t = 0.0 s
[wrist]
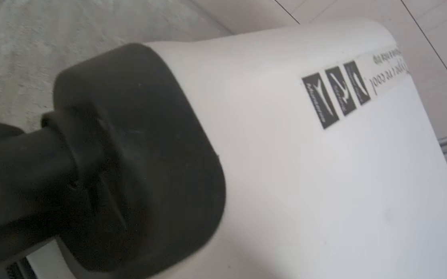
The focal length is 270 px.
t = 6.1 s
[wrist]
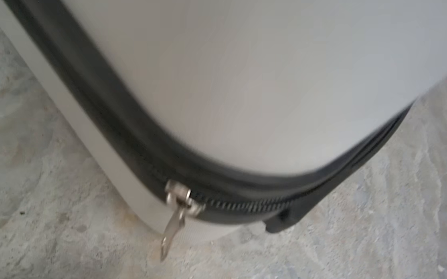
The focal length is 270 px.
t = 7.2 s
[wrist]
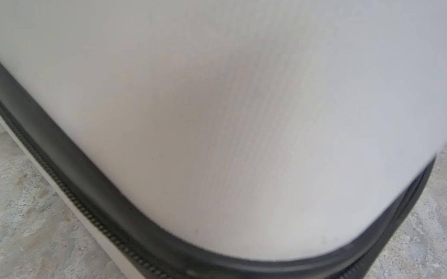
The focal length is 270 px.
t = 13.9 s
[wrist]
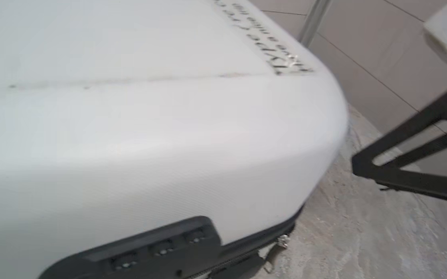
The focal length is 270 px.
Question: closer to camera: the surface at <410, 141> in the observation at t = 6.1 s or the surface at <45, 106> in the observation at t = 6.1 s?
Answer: It's the surface at <45, 106> in the observation at t = 6.1 s.

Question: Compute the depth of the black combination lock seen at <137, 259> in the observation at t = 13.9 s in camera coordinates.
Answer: About 10.5 cm from the camera.

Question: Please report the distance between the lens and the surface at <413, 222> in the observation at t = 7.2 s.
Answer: It's roughly 24.5 cm from the lens.

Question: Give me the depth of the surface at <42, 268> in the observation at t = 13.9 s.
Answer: Depth: 9.2 cm.

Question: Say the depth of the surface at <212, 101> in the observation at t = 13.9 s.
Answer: Its depth is about 12.1 cm.

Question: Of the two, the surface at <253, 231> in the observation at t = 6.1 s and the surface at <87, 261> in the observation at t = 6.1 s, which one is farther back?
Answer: Looks like the surface at <253, 231> in the observation at t = 6.1 s.

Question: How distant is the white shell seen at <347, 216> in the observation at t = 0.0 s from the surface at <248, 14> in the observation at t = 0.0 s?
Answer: They're about 46.8 cm apart.

